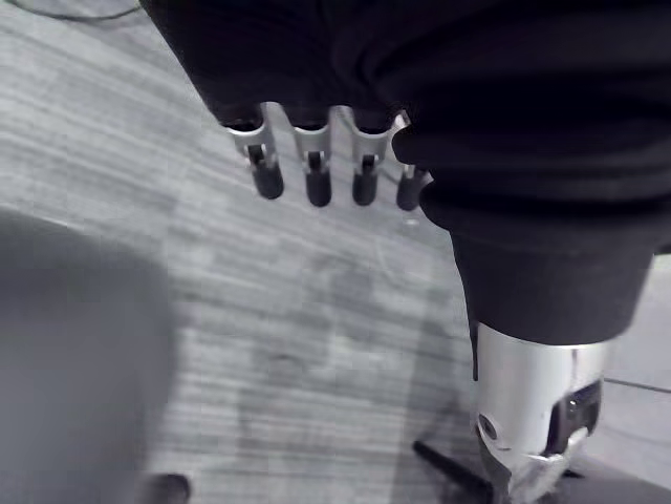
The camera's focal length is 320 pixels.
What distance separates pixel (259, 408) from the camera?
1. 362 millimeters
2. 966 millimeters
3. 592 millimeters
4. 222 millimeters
3
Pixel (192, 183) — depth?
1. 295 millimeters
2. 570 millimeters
2
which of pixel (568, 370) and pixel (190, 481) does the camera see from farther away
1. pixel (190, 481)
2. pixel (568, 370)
1
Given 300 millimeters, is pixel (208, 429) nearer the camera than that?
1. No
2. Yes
1
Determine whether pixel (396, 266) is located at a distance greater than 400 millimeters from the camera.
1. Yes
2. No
1
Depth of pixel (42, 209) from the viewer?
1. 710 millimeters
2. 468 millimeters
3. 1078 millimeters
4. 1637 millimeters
2
